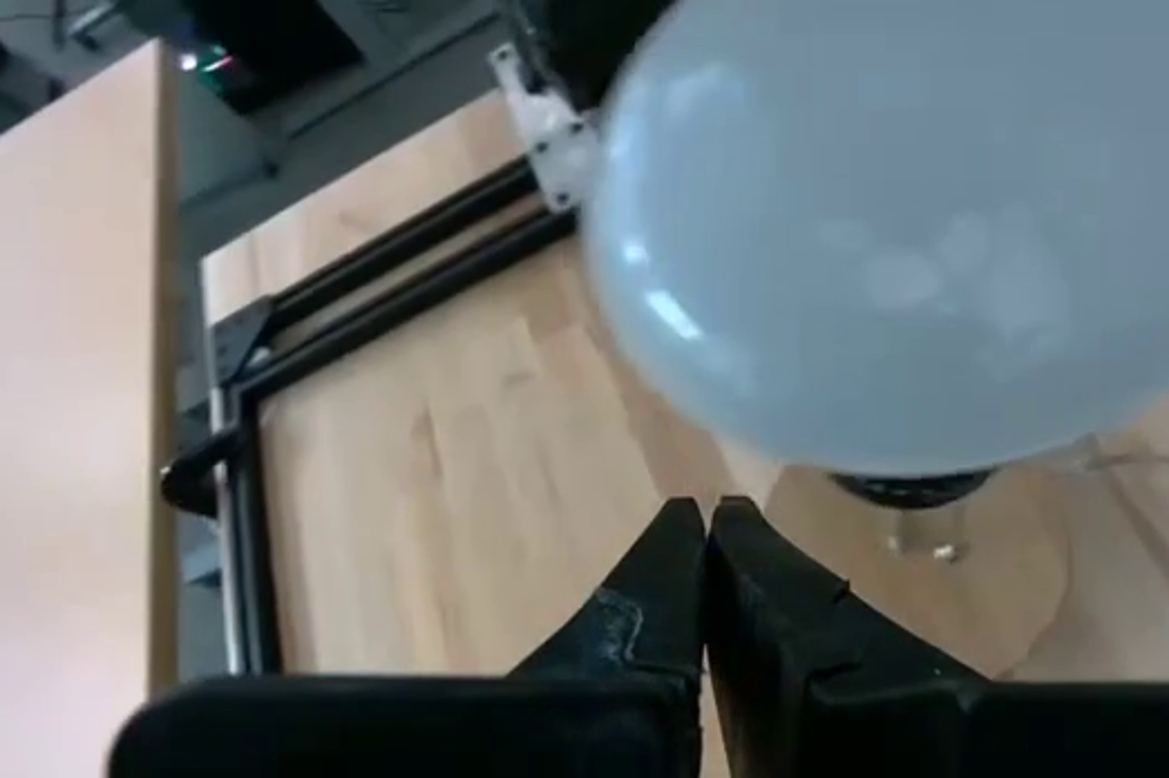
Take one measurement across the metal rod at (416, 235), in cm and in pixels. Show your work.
Real span ≈ 23.9 cm
Endpoints: (273, 315), (531, 172)
Span in pixels = √((531 - 273)² + (315 - 172)²) = 295 px
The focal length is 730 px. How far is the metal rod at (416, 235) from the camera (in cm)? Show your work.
Distance from the camera = focal length · real span / span in pixels = 730 · 23.9 / 295 = 59.1 cm
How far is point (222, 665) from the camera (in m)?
0.528
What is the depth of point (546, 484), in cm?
46.3
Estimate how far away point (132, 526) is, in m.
0.600
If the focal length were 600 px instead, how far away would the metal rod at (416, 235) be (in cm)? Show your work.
Distance from the camera = focal length · real span / span in pixels = 600 · 23.9 / 295 = 48.6 cm
